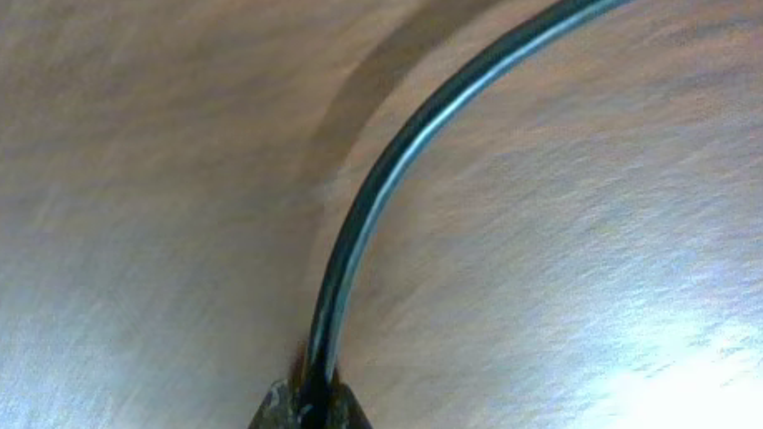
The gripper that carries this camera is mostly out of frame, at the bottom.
The side offset from the fingertips to the charger at (399, 138) works out to 1.3 centimeters right.
The charger at (399, 138) lies ahead of the gripper tips, along the gripper axis, by 1.4 centimeters.
